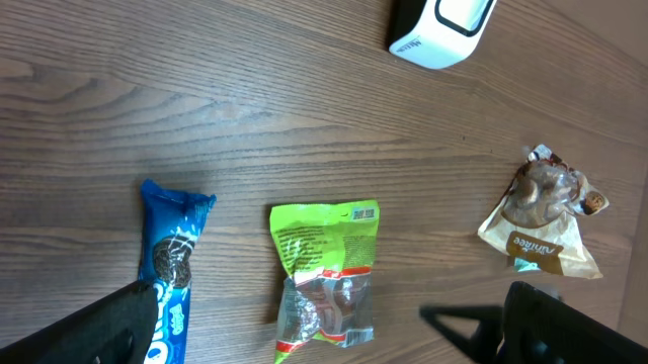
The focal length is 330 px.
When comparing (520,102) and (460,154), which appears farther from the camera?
(520,102)

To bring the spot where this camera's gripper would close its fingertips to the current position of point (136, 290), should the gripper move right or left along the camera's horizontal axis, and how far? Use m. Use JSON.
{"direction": "left", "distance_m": 0.046}

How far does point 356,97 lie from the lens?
37.7 cm

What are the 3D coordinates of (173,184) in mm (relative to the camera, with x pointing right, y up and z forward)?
(-137, -1, 297)

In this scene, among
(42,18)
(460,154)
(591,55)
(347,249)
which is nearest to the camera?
(42,18)

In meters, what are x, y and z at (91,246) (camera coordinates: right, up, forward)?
(-0.195, -0.053, 0.272)

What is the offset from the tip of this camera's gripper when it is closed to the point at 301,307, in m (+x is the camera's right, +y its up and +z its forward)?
(-0.025, -0.100, 0.258)

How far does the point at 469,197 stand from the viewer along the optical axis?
1.608 ft

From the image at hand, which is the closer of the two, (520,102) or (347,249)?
(347,249)

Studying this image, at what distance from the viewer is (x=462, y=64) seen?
0.45 m

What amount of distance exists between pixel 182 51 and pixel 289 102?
0.353 feet

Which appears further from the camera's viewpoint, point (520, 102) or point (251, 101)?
point (520, 102)

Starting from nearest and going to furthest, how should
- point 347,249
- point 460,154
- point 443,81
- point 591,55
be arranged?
1. point 347,249
2. point 443,81
3. point 460,154
4. point 591,55

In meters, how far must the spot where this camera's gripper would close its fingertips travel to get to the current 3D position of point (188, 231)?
0.21

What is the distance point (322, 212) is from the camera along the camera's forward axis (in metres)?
0.37

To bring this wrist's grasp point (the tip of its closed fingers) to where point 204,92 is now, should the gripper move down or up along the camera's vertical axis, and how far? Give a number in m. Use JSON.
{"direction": "up", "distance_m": 0.117}

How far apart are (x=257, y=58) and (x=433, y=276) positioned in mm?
373

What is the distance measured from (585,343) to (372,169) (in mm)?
341

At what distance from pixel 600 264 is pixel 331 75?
0.77 metres

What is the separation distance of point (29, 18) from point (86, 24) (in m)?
0.03

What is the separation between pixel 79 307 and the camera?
27.3 centimetres

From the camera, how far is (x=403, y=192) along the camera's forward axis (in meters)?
0.43

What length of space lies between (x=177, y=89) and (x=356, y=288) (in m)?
0.30

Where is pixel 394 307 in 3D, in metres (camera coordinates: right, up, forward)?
(0.093, -0.169, 0.444)

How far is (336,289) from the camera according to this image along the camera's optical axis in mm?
389

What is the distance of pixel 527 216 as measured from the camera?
0.49 metres

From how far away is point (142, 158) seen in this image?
28.2cm
